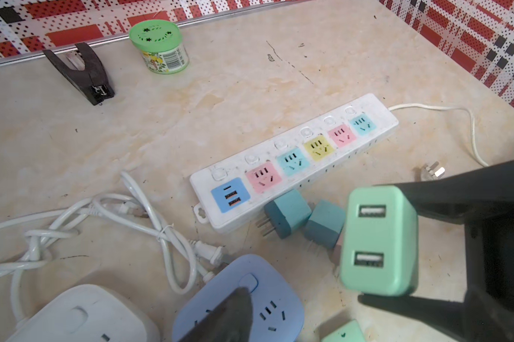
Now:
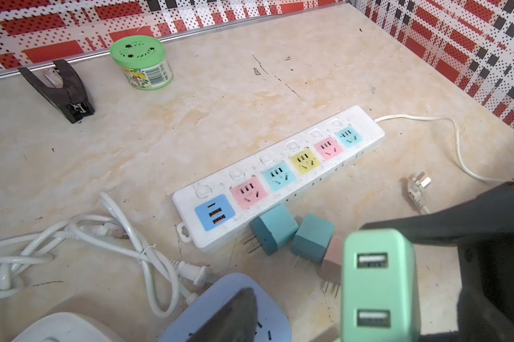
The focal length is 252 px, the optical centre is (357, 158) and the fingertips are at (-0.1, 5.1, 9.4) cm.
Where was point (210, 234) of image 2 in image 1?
[226, 215]
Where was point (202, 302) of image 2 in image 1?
[218, 282]
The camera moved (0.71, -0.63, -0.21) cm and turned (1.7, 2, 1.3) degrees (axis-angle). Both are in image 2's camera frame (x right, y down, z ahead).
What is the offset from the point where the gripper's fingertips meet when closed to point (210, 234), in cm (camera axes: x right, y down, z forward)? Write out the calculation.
Match in image 1: (226, 215)
Lens distortion: small
Without the rotation = (226, 215) rotated by (-1.7, -2, -1.3) degrees = (215, 227)
Shift in y = 227 − 234 = -7 px, too small to triangulate
Estimated depth ≈ 27.9 cm
Right of the camera ≈ -16.3 cm
Down from the camera ≈ 7.8 cm
Offset = (right, down, depth) − fingertips = (-16.3, 7.8, 27.9) − (-0.1, 5.1, 9.4) = (-16.2, 2.7, 18.5) cm
Between the fingers? no
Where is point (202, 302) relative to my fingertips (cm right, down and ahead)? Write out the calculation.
Match in image 1: (218, 282)
Lens distortion: small
Without the rotation = (218, 282) rotated by (-1.7, -2, -1.3) degrees = (207, 297)
Shift in x = 207 − 202 = 5 px, too small to triangulate
Estimated depth ≈ 24.3 cm
Right of the camera ≈ -15.0 cm
Down from the camera ≈ 13.0 cm
Offset = (right, down, depth) − fingertips = (-15.0, 13.0, 24.3) − (-0.1, 5.1, 9.4) = (-14.9, 7.9, 14.9) cm
Between the fingers? no
